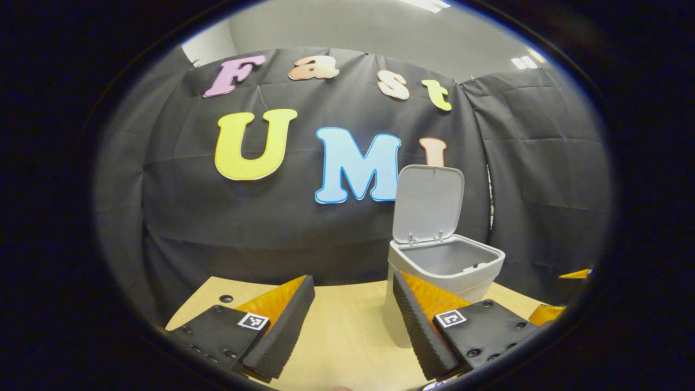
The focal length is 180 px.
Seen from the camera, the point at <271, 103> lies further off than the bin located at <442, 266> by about 17.7 cm.
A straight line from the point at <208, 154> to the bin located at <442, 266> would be 99.4 cm long.
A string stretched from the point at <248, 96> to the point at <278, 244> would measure 77.3 cm.
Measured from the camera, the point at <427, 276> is 22.9 cm away.
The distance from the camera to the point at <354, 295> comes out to 58.2 cm.
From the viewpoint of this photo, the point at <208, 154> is 54.4 cm away.
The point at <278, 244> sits 62.8 cm from the camera.
